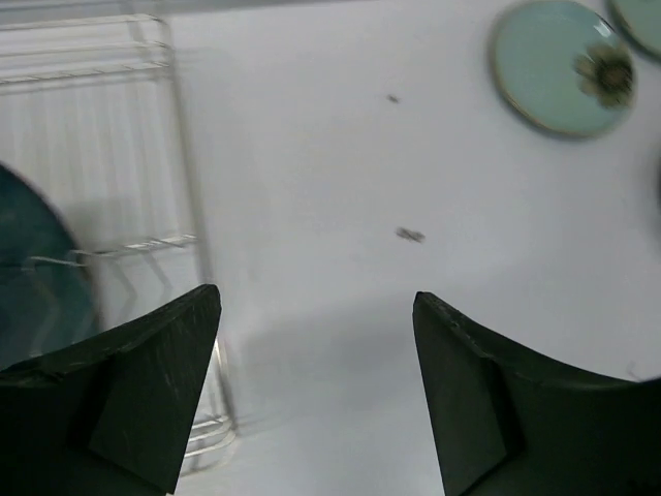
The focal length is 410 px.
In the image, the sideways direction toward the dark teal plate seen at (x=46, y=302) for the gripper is left.
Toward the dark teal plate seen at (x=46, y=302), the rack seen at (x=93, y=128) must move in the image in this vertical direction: down.
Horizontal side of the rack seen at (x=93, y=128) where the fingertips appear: right
